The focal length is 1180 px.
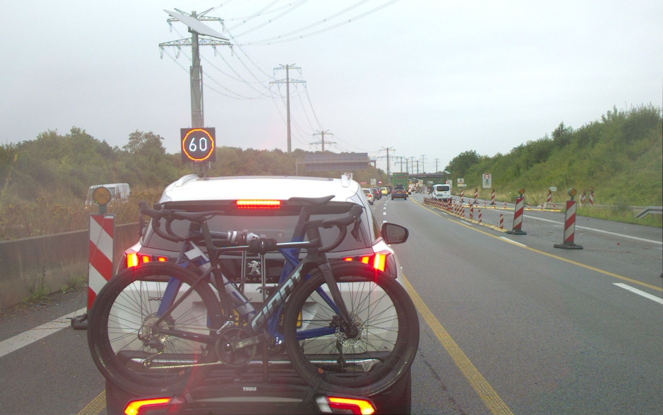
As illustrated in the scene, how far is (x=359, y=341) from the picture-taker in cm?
580

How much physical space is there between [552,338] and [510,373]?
2356 mm

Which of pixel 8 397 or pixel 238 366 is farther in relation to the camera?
pixel 8 397

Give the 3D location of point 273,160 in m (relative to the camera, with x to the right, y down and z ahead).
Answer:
(-0.28, -0.21, 5.84)

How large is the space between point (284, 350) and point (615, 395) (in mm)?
3515

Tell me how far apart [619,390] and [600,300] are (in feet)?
23.6

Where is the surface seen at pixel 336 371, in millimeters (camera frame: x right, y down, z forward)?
(42, 908, 6444)

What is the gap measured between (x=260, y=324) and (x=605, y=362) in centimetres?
513

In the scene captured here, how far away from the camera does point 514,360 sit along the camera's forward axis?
10450 millimetres

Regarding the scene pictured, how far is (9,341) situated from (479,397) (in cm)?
511

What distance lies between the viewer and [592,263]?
23.7 metres

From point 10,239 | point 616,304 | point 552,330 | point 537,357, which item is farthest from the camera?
point 10,239

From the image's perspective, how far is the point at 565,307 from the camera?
15.0m

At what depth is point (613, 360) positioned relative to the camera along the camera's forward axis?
407 inches

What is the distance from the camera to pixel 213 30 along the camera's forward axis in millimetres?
38161

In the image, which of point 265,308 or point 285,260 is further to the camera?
point 265,308

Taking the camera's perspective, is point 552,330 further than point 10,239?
No

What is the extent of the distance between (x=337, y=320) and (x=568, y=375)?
12.4 ft

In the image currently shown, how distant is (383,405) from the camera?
5890mm

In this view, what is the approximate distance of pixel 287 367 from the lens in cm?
620

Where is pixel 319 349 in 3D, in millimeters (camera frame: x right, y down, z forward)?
(-52, 796, 6479)

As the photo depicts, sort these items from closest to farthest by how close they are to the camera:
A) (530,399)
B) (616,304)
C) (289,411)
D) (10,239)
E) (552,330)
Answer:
(289,411) → (530,399) → (552,330) → (616,304) → (10,239)

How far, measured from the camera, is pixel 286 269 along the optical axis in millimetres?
6360
